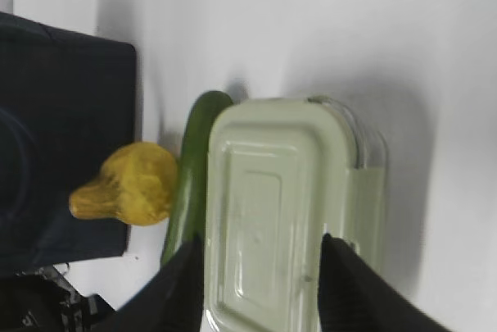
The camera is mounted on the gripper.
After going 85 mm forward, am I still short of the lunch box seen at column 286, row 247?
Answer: Nope
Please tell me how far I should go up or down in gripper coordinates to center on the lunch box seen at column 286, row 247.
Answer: 32 mm down
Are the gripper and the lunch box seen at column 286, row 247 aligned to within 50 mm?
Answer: Yep
